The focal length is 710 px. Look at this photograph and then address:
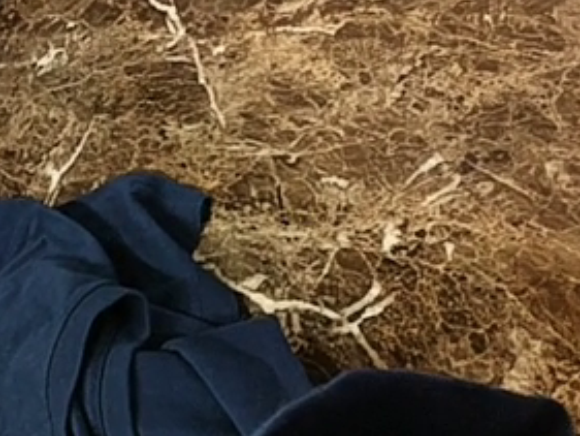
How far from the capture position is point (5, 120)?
51.1cm

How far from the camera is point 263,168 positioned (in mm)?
397

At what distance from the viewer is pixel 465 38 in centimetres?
38.3

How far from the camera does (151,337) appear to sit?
13.16 inches

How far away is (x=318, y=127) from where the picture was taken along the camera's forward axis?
1.297 ft

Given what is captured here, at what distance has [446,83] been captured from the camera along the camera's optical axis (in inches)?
14.80

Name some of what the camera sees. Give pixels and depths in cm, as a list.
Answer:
- cloth [176, 408]: 30.0 cm

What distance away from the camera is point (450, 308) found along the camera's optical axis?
32.3cm

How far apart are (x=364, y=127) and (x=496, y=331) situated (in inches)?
5.32

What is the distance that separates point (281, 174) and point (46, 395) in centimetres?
17.2

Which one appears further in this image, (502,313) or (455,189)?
(455,189)

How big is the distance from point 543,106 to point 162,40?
0.264 meters

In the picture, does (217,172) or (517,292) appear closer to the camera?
(517,292)

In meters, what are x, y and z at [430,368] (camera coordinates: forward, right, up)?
(0.314, 0.065, -0.068)

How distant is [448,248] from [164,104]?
0.701ft

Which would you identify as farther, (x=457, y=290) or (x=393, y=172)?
(x=393, y=172)

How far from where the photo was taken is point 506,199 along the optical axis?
0.335 metres

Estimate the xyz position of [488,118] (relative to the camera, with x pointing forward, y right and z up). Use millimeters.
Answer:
(357, 103, 51)
